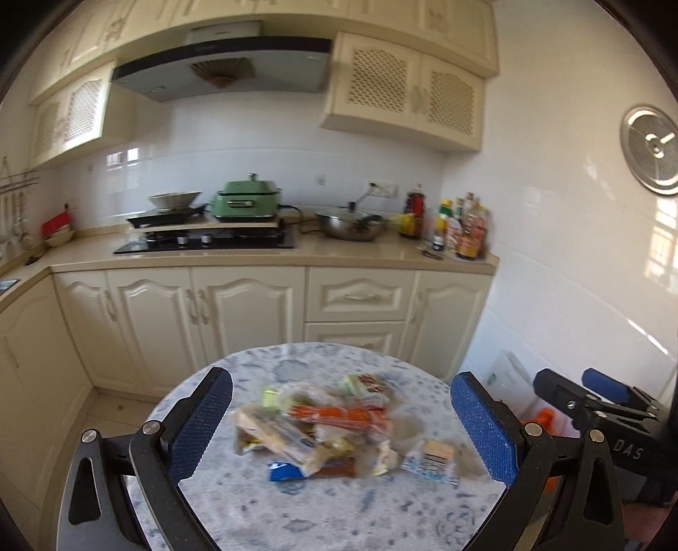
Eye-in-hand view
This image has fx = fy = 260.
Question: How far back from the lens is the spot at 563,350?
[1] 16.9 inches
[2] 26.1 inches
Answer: [2] 26.1 inches

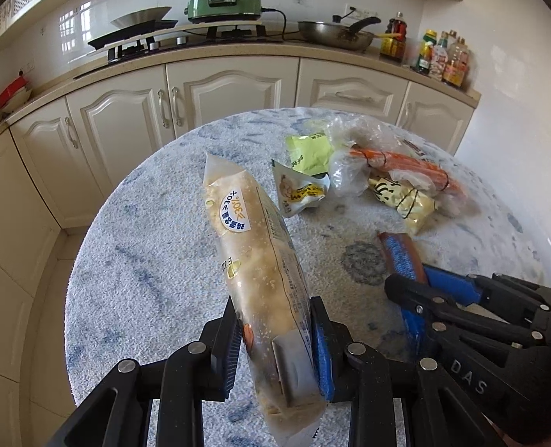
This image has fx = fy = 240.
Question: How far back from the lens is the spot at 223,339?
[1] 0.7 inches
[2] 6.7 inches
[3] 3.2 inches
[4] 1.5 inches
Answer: [3] 3.2 inches

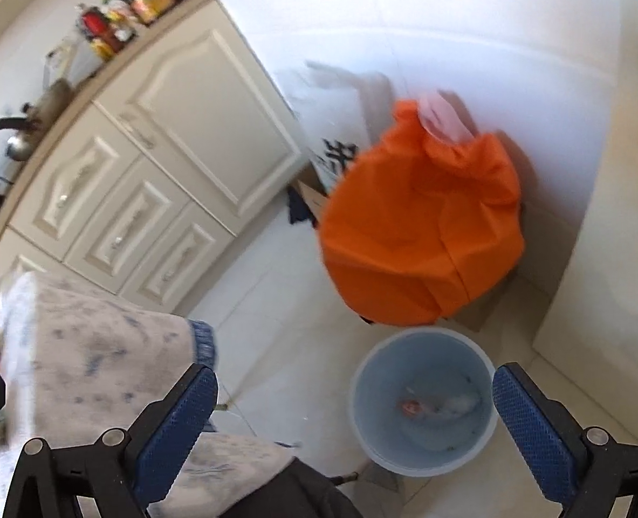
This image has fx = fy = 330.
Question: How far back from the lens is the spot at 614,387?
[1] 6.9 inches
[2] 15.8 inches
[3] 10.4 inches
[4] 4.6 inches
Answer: [2] 15.8 inches

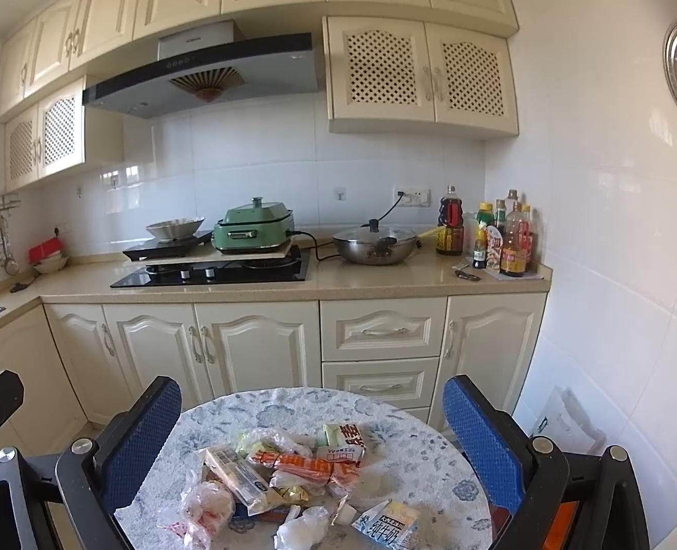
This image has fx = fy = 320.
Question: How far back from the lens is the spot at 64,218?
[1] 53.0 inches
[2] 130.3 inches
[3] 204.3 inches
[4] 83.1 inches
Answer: [1] 53.0 inches

